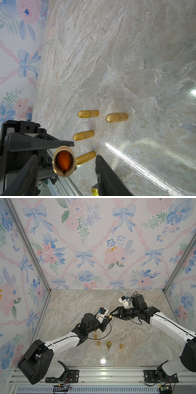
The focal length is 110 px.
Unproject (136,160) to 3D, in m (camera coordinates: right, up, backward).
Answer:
(0.077, -0.125, -0.265)

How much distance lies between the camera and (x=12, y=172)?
0.103 m

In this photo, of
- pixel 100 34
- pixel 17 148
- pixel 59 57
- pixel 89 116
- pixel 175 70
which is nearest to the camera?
pixel 17 148

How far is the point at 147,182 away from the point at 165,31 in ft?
0.900

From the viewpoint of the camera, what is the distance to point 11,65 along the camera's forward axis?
495 millimetres

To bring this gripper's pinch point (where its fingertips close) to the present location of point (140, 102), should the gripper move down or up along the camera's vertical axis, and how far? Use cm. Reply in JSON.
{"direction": "up", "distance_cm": 4.3}

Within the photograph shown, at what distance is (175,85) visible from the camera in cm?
23.7

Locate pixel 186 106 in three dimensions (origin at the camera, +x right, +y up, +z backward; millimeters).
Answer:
(140, -13, -229)

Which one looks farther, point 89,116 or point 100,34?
point 100,34

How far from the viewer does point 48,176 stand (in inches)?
4.84

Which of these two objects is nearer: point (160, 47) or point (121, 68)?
point (160, 47)

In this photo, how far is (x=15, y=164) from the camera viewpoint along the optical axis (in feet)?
0.371

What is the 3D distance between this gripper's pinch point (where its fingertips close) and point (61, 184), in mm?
422

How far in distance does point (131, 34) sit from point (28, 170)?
0.308 m

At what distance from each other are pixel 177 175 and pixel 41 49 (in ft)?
2.379

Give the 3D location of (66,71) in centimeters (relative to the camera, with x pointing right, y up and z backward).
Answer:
(-12.4, 9.8, -41.1)

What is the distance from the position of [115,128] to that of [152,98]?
4.02 inches

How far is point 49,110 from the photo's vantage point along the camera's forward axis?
47.4cm

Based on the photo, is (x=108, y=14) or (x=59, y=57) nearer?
(x=108, y=14)

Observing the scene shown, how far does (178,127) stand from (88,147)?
0.215 metres

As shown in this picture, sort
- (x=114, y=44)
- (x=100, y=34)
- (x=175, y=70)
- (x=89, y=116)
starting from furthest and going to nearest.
(x=100, y=34), (x=114, y=44), (x=89, y=116), (x=175, y=70)

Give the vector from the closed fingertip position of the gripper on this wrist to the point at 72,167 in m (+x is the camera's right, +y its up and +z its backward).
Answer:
(0.003, -0.004, 0.002)

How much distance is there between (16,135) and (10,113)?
60.5 centimetres

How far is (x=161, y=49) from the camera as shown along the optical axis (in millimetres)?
251

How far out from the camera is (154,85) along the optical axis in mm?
254

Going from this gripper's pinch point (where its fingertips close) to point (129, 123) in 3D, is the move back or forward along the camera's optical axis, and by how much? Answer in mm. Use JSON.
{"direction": "forward", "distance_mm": 184}

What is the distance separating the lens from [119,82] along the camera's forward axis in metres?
0.294
